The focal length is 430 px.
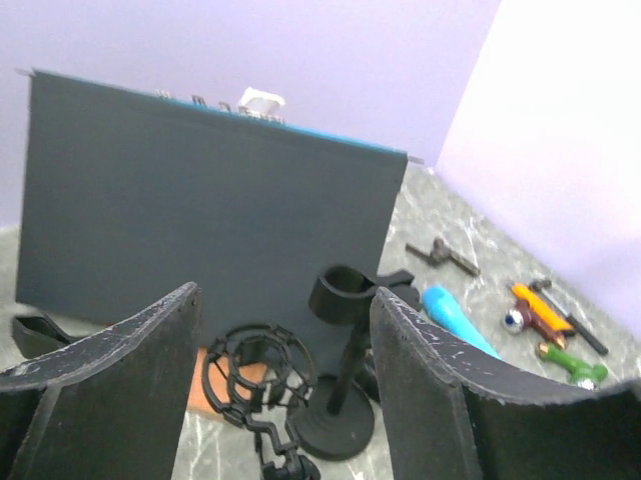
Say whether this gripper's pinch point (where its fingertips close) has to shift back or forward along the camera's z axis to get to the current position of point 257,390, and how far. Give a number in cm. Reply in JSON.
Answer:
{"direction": "forward", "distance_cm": 18.1}

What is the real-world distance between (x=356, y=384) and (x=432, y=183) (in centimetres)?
64.9

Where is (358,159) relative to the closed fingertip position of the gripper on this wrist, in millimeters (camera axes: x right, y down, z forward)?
(54, -111, 349)

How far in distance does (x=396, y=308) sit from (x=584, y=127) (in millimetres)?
872

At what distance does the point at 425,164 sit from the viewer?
1.12 m

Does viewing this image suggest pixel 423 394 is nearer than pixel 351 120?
Yes

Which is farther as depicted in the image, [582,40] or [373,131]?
[373,131]

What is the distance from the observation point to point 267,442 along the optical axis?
0.49m

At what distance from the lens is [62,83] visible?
0.48m

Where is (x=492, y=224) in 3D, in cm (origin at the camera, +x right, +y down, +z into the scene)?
(38.3, -3.5, 97.8)

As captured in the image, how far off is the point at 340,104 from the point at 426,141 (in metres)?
0.30

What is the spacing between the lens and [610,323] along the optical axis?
0.79 meters

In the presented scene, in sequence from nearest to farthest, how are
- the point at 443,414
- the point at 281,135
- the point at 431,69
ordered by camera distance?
the point at 443,414 → the point at 281,135 → the point at 431,69

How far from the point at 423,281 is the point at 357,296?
431 mm

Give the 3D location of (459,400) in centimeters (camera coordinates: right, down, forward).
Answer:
(2.1, 2.5, 6.7)

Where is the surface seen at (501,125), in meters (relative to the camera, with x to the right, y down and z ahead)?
(0.398, -0.253, 0.966)

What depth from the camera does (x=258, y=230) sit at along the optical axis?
0.52 m

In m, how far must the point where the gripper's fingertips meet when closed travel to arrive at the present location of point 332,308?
0.24

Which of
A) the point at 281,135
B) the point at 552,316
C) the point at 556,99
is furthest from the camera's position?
the point at 556,99

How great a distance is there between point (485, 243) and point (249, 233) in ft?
1.92

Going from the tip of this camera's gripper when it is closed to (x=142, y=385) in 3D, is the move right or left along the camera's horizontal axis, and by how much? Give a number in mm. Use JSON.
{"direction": "left", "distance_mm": 27}

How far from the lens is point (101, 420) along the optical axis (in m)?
0.07

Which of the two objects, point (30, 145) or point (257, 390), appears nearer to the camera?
point (257, 390)

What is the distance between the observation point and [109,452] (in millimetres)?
76

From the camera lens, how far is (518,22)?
89.0 cm

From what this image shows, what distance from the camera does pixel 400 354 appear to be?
0.342 feet

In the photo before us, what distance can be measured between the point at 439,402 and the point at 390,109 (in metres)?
0.94
